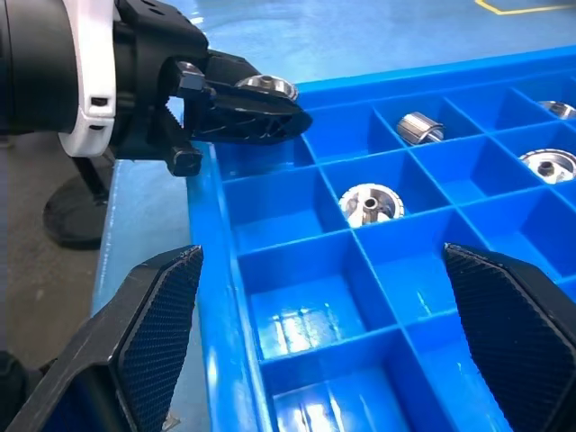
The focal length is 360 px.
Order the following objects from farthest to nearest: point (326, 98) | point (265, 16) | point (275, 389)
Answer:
point (265, 16) → point (326, 98) → point (275, 389)

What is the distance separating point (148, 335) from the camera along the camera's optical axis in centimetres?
6.8

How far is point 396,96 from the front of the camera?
24.3 cm

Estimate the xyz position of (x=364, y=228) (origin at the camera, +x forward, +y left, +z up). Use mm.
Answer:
(180, -41, -6)

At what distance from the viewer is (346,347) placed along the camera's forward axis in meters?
0.140

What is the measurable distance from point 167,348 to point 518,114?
0.287 m

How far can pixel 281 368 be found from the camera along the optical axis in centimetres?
13.6

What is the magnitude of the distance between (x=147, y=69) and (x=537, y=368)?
151 mm

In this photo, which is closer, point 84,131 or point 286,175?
point 84,131

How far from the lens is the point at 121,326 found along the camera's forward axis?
64 mm

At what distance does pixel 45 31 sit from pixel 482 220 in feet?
0.722

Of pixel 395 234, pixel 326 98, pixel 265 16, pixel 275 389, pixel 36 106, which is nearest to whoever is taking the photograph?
pixel 36 106

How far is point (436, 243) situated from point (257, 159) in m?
0.123

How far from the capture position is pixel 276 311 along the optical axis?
0.190 m

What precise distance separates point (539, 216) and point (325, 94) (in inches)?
5.78

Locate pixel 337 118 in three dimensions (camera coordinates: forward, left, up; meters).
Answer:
(0.245, -0.037, 0.067)

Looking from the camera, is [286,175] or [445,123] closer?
[286,175]

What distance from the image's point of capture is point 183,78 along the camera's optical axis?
13.8 centimetres

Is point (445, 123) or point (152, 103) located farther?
point (445, 123)

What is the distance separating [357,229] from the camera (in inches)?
7.08

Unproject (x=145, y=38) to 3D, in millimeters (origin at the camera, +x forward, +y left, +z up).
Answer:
(136, 53, 68)

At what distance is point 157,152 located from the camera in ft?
0.529
